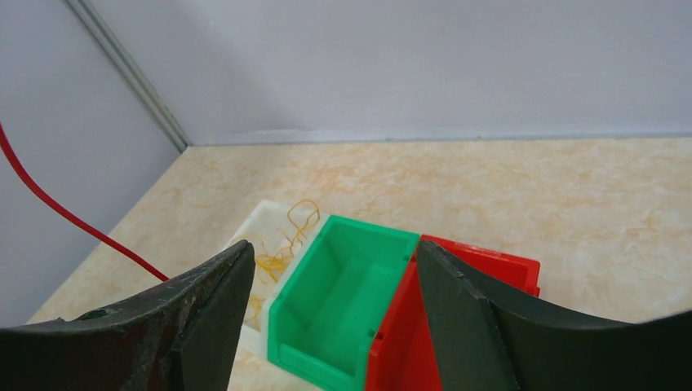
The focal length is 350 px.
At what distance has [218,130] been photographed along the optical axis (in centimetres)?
84.5

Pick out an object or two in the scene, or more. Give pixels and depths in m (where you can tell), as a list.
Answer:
- green bin [343,285]: 0.462 m
- red bin [490,269]
- white bin [261,224]: 0.497 m

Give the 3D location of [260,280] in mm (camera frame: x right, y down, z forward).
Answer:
(-117, 113, 481)

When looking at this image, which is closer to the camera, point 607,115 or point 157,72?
point 607,115

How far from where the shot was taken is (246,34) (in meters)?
0.629

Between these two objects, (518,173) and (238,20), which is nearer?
(518,173)

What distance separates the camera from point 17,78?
0.602 meters

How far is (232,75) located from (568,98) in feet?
1.966

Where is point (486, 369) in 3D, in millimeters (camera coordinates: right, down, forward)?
(32, 40, 81)

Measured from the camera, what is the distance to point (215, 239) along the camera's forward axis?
0.602 meters

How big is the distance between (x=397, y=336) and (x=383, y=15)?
45.0 cm

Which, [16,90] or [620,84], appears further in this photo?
[16,90]

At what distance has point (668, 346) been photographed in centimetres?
4.0

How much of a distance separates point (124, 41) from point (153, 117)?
17.2 centimetres

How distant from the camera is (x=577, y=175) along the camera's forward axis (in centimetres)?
48.6

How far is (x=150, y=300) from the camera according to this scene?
0.083m

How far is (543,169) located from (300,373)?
42.6 centimetres

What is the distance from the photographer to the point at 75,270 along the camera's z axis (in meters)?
0.687
